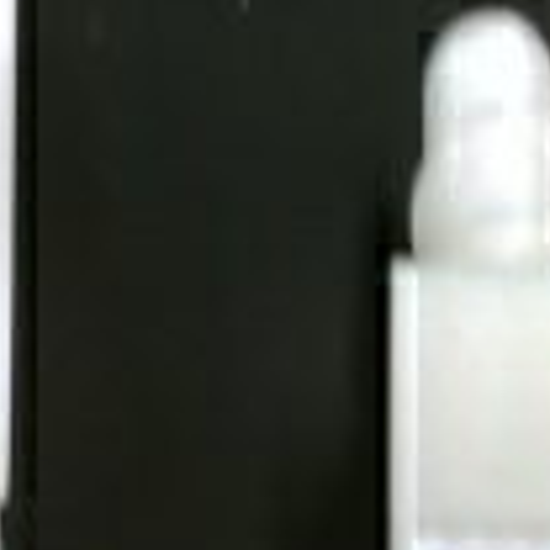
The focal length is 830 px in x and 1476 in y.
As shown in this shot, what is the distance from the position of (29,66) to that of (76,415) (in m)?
0.040

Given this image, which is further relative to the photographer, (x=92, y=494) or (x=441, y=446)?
(x=92, y=494)

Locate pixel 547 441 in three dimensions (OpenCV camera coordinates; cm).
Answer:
(3.1, 1.1, 9.2)

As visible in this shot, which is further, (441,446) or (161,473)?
(161,473)

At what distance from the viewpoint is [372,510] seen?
0.124 m

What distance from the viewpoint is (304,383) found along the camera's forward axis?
132mm

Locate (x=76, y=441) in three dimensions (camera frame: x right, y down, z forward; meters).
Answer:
(-0.030, 0.014, 0.132)

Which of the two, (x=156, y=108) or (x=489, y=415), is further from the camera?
(x=156, y=108)

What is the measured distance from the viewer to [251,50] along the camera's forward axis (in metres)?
0.151

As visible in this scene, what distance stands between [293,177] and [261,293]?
0.044 ft

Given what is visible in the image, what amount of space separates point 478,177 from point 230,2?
0.060 metres

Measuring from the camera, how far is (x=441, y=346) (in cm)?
9.6

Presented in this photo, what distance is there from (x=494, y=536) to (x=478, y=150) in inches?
1.35

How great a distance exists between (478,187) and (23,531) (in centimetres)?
7.2

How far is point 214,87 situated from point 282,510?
46mm

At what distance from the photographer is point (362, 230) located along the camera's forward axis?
139 millimetres

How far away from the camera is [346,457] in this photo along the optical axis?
12.7 cm

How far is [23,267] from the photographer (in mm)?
142

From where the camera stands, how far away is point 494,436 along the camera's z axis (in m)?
0.093

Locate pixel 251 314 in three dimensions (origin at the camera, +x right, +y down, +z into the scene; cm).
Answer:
(-0.4, 0.4, 13.6)

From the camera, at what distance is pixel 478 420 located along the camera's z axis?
93mm
